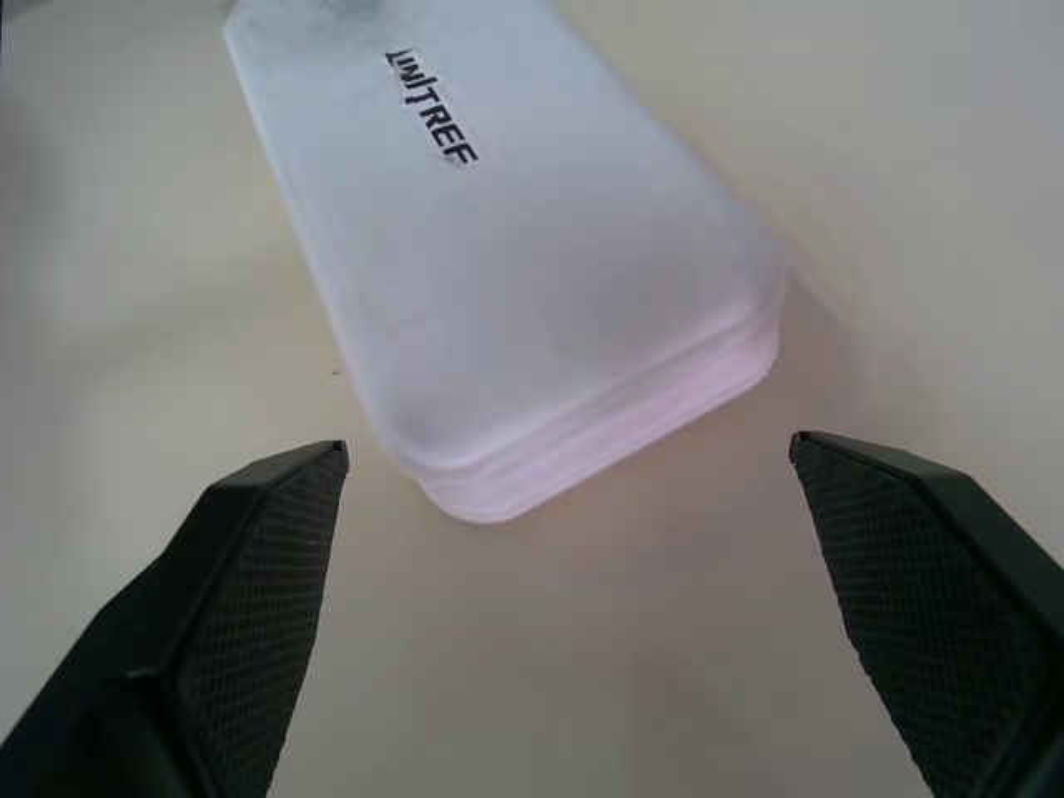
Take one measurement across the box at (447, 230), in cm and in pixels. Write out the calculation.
Real size ≈ 8.3 cm
Edges: (316, 281), (679, 142)
Size in pixels = √((679 − 316)² + (281 − 142)²) = 389 px
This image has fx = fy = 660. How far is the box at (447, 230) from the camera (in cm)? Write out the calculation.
Distance = focal length × real size ÷ size in pixels = 660 × 8.3 ÷ 389 = 14.1 cm
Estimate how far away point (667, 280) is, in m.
0.119
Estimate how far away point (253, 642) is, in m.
0.067
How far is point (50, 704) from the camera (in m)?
0.054
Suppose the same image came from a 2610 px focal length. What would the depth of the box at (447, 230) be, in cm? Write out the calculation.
Distance = focal length × real size ÷ size in pixels = 2610 × 8.3 ÷ 389 = 55.7 cm
